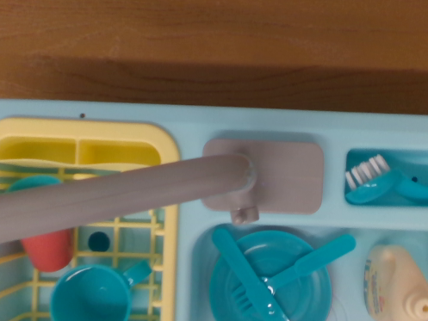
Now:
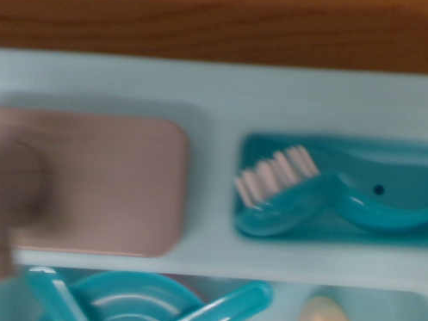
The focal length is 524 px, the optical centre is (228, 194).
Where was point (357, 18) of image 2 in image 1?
[391, 77]
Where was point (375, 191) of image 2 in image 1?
[413, 180]
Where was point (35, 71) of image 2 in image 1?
[239, 121]
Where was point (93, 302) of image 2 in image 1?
[248, 251]
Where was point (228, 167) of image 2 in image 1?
[341, 167]
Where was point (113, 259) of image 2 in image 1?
[284, 217]
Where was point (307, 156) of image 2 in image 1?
[384, 160]
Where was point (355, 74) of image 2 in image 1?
[406, 117]
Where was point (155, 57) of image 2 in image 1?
[267, 104]
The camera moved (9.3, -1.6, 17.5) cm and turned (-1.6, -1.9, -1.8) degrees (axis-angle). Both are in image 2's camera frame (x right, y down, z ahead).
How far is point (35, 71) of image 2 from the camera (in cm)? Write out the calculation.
Match in image 1: (239, 121)
Lens distortion: small
With the camera's turn undone = (239, 121) rotated by (1.6, 1.9, 1.8) degrees = (259, 107)
Shift in x = 259 - 35 = 224 px
Pixels from centre = 259 - 228 = 31 px
Depth = (focal length · move right - pixels from centre · move ahead) / shift = (524 · 9.3 - 31 · 17.5) / 224 = (4873.2 - 542.5) / 224 = 4330.7 / 224 = 19.3 cm
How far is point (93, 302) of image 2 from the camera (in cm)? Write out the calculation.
Match in image 1: (248, 251)
Lens distortion: small
With the camera's turn undone = (248, 251) rotated by (1.6, 1.9, 1.8) degrees = (264, 237)
Shift in x = 264 - 93 = 171 px
Pixels from centre = 264 - 228 = 36 px
Depth = (focal length · move right - pixels from centre · move ahead) / shift = (524 · 9.3 - 36 · 17.5) / 171 = (4873.2 - 630) / 171 = 4243.2 / 171 = 24.8 cm
